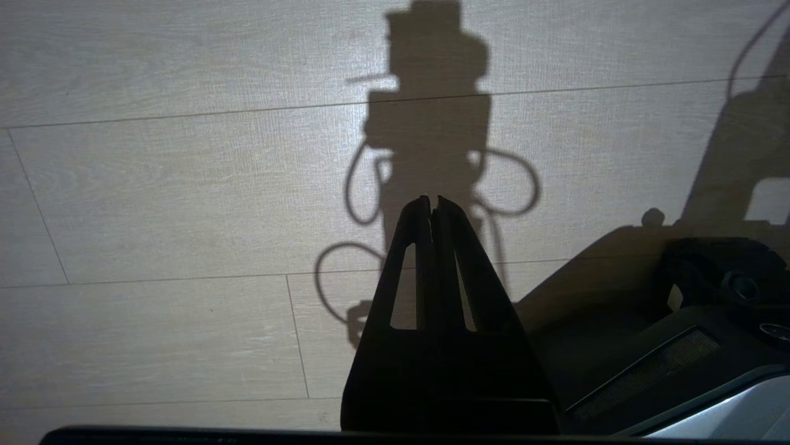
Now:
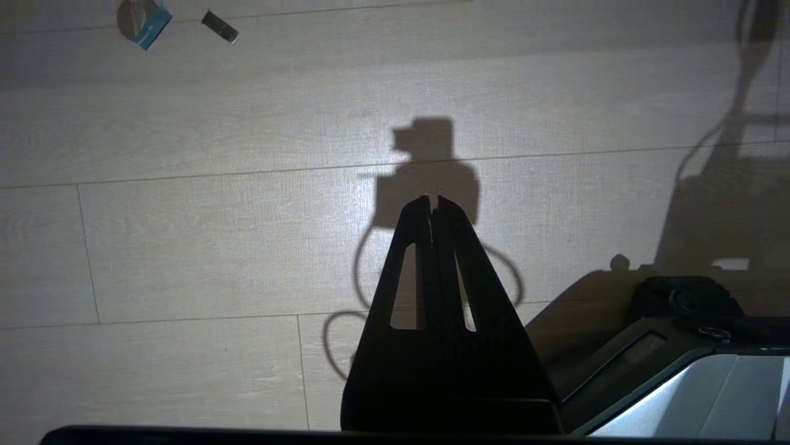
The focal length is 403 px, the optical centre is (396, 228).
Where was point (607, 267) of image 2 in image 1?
[638, 222]
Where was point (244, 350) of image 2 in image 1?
[231, 310]
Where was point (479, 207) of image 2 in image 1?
[494, 155]
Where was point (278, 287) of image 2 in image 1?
[262, 246]
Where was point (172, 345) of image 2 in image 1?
[153, 305]
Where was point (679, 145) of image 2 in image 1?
[750, 75]
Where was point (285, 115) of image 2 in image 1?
[253, 38]
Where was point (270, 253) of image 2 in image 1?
[249, 208]
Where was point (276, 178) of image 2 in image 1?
[248, 119]
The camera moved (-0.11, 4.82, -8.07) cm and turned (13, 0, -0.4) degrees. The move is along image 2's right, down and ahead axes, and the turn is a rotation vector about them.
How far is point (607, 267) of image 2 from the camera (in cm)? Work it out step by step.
Match in image 1: (638, 222)
Lens distortion: small
Without the rotation = (638, 222) rotated by (-13, 0, 0.4) degrees = (643, 316)
Shift in y = 316 − 267 = 49 px
Pixels from centre = 316 − 228 = 88 px
Depth = (focal length × move down − pixels from centre × move ahead) ÷ shift = (403 × 4.82 − 88 × (-8.07)) ÷ 49 = (1942.46 − (-710.16)) ÷ 49 = 2652.62 ÷ 49 = 54.1 cm
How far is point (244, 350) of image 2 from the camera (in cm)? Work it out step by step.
Match in image 1: (231, 310)
Lens distortion: small
Without the rotation = (231, 310) rotated by (-13, 0, 0.4) degrees = (217, 410)
Shift in y = 410 − 350 = 60 px
Pixels from centre = 410 − 228 = 182 px
Depth = (focal length × move down − pixels from centre × move ahead) ÷ shift = (403 × 4.82 − 182 × (-8.07)) ÷ 60 = (1942.46 − (-1468.74)) ÷ 60 = 3411.2 ÷ 60 = 56.9 cm
